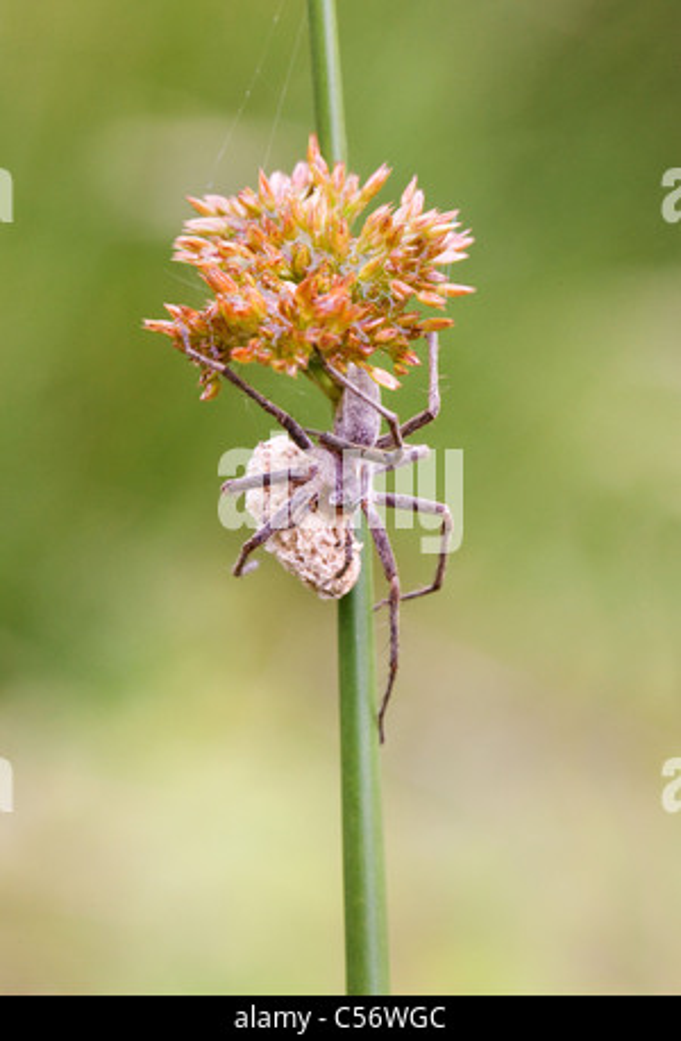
Operator: Quick one: depth of the orange flower bract seen at (314, 273)? Report lengths in cm.
Robot: 13.4
Operator: Where along the depth axis is the spider seen at (348, 479), counting from the camera? Report lengths in cm.
Robot: 14.3
Operator: How far does pixel (412, 273) lie from the point of view of this shot? Report lengths in cm.
Robot: 13.8
